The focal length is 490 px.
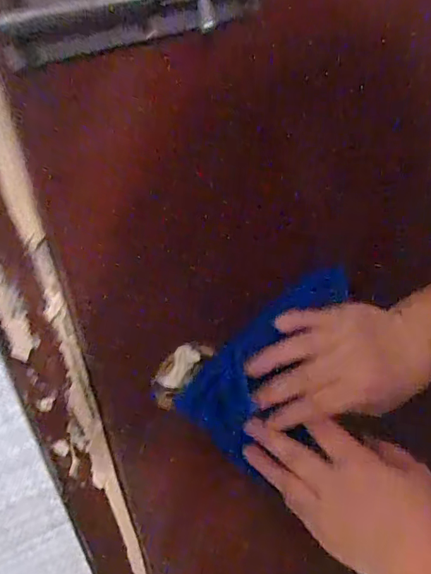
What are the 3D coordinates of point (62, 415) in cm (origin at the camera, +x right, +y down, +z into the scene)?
(-10.1, 8.4, 31.9)

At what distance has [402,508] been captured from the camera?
33.3 centimetres

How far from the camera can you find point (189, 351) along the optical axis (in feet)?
1.080

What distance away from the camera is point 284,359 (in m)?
0.343

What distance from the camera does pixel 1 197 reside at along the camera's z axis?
243 millimetres

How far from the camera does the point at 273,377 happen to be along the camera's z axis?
1.134 ft

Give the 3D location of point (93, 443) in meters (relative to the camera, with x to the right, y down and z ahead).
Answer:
(-0.086, 0.110, 0.342)

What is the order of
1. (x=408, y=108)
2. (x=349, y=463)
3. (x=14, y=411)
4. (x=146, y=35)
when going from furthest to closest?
1. (x=408, y=108)
2. (x=349, y=463)
3. (x=14, y=411)
4. (x=146, y=35)

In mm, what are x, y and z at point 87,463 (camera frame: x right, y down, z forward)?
(-92, 127, 349)

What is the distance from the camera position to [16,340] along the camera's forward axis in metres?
0.282

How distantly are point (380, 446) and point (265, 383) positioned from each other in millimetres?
92

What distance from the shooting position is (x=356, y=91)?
489mm

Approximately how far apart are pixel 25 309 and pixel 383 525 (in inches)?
10.66

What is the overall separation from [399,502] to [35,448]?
24.0 cm

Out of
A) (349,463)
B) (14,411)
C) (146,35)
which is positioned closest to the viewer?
(146,35)

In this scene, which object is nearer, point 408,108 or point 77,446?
point 77,446

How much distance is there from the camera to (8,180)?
0.785ft

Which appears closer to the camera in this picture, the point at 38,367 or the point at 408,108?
the point at 38,367

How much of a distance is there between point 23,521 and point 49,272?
0.173 m

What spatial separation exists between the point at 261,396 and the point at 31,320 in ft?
0.542

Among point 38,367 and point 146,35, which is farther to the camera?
point 38,367

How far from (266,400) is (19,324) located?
0.572 ft

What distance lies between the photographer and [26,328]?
11.08 inches
